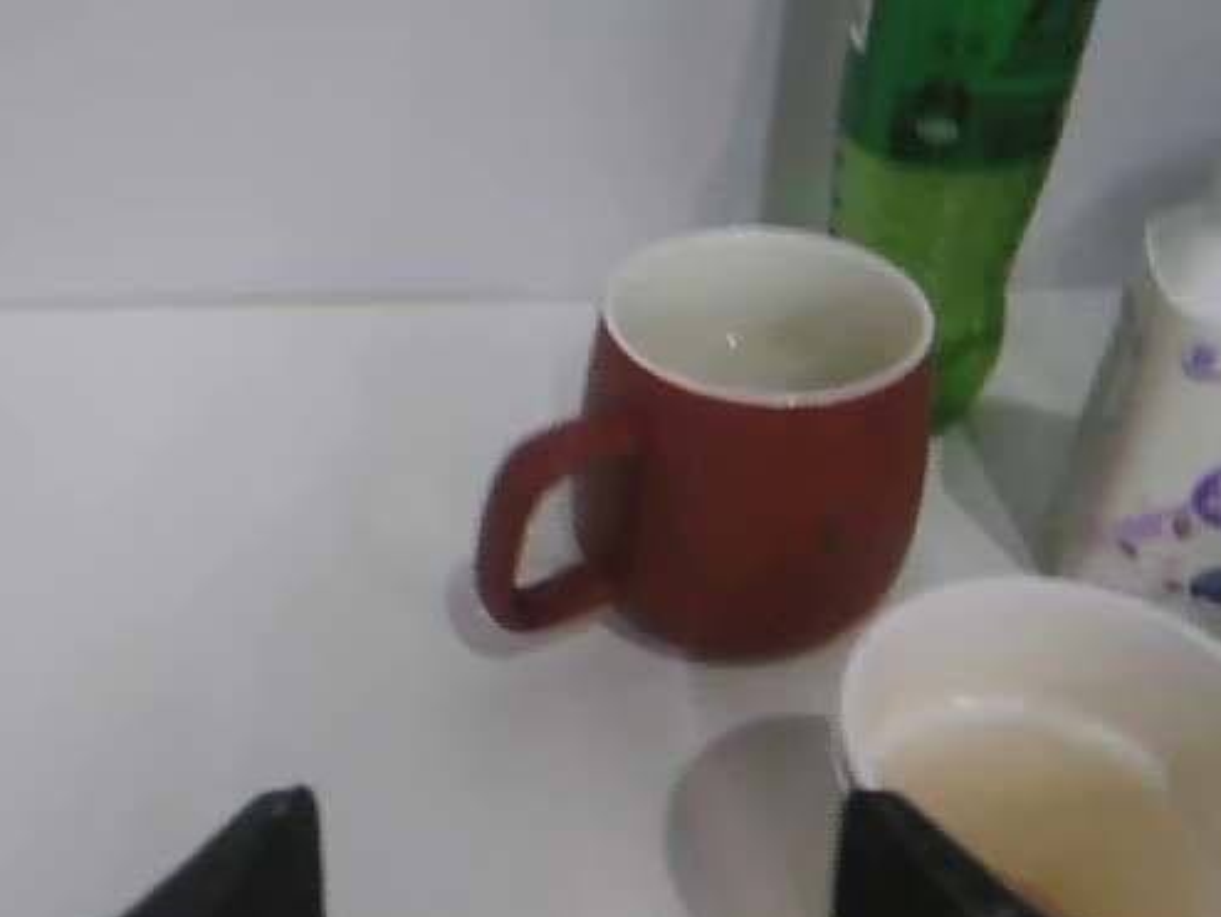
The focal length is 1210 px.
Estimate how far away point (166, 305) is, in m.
0.449
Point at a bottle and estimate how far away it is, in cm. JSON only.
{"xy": [957, 85], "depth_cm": 30.3}
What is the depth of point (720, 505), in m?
0.276
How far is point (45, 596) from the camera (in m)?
0.336
